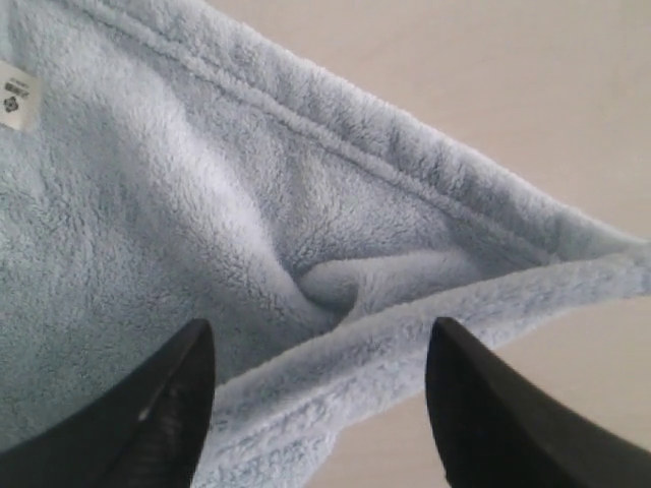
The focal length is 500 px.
> Let me know the depth of the point at <177, 293>. Report lengths in cm. Reply in plain English.
The depth is 16.9 cm.
> Tell me the distance between the point at <573, 37> and the point at <644, 68>. Report lengths in cm. Reply in plain English.
Around 2.7 cm.
> What distance separates the point at <177, 293> from the point at <302, 326>, in cm? Reply in plain English.
Roughly 4.4 cm.
> What distance separates the point at <239, 235> from the camera, in cm? Reply in plain English.
I'd estimate 16.0 cm.
